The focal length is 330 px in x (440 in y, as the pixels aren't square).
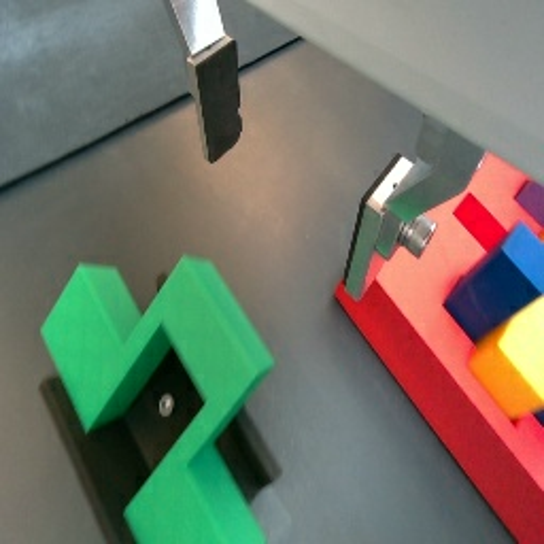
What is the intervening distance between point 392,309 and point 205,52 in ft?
0.596

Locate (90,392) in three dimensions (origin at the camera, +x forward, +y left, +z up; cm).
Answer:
(19.2, 10.3, -5.3)

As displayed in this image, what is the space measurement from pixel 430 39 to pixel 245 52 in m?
0.360

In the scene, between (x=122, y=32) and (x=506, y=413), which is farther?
(x=122, y=32)

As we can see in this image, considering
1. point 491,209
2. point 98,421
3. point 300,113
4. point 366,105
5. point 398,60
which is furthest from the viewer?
point 366,105

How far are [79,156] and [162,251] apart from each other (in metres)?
0.108

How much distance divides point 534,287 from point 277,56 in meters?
0.332

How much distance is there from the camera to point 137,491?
19.5 cm

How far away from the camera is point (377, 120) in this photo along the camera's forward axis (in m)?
0.398

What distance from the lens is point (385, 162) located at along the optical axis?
0.373m

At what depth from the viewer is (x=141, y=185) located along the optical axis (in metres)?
0.301

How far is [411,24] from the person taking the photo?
2.45 inches

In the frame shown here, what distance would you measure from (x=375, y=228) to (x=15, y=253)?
0.893 feet

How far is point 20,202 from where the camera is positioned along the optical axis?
0.273 metres

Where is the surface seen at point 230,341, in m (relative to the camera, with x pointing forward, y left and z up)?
(0.164, 0.017, -0.026)

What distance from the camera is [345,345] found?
278mm

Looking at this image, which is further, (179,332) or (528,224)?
(528,224)

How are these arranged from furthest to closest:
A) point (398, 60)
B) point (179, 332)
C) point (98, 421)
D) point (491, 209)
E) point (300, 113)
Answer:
point (300, 113) → point (491, 209) → point (98, 421) → point (179, 332) → point (398, 60)

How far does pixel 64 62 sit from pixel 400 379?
347 mm

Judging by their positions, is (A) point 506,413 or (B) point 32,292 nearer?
(A) point 506,413

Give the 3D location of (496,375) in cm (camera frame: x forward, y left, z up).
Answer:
(21.7, -15.2, -5.1)

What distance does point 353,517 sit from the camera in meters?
0.230

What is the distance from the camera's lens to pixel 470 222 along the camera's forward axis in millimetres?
310
